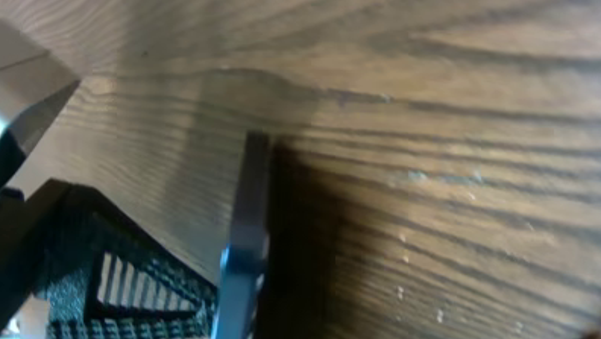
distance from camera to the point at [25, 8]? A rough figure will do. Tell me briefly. From the viewpoint of this photo, the point at [25, 8] is 0.42 meters away.
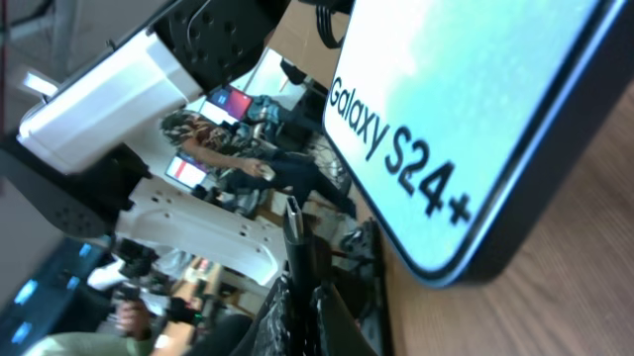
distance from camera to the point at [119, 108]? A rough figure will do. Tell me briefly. From the viewpoint of this photo, the point at [119, 108] is 0.25 meters away.
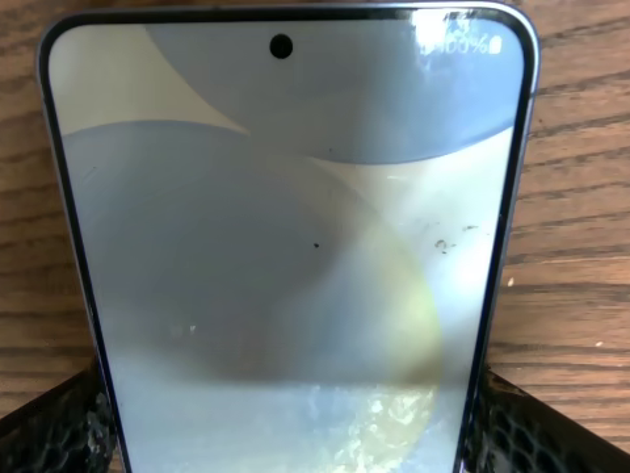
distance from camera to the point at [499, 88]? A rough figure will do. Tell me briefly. From the viewpoint of this photo, the point at [499, 88] is 0.07 meters away.
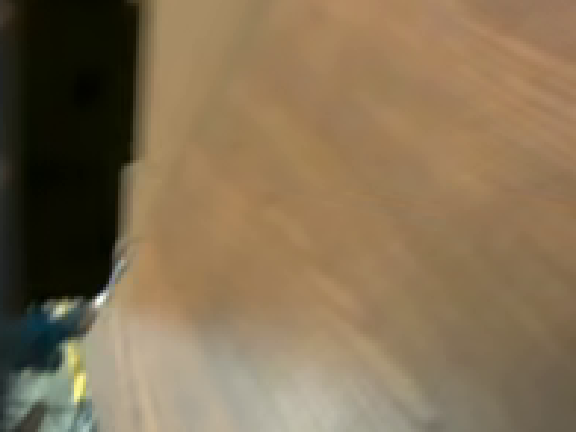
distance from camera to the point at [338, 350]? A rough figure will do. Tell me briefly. From the viewpoint of this photo, the point at [338, 350] is 0.57 meters away.
